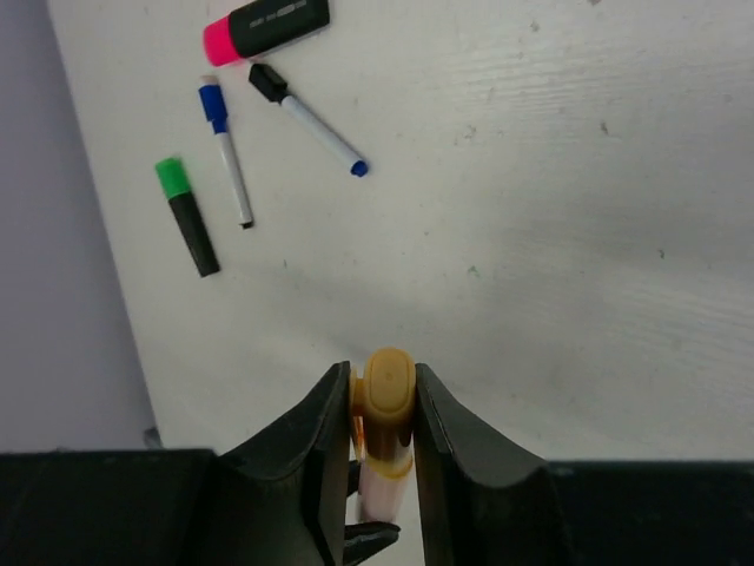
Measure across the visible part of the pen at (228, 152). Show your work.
True size ~ 11.1 cm
Edge pixels: (205, 77), (252, 226)
Apparent size = sqrt((252 - 205)**2 + (226 - 77)**2) = 156 px
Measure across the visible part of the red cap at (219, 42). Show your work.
True size ~ 2.5 cm
Edge pixels: (213, 23), (226, 62)
Apparent size = sqrt((226 - 213)**2 + (62 - 23)**2) = 41 px
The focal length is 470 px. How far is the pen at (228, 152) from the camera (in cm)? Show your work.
Distance from the camera = focal length * true size / apparent size = 470 * 11.1 / 156 = 33.4 cm
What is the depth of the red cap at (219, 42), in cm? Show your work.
Distance from the camera = focal length * true size / apparent size = 470 * 2.5 / 41 = 28.7 cm
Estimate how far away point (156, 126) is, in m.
0.41
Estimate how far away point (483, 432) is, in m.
0.09
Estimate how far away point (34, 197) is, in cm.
54.0
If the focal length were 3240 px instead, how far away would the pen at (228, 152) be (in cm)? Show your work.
Distance from the camera = focal length * true size / apparent size = 3240 * 11.1 / 156 = 230.5 cm
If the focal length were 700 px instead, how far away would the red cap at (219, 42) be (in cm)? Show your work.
Distance from the camera = focal length * true size / apparent size = 700 * 2.5 / 41 = 42.7 cm
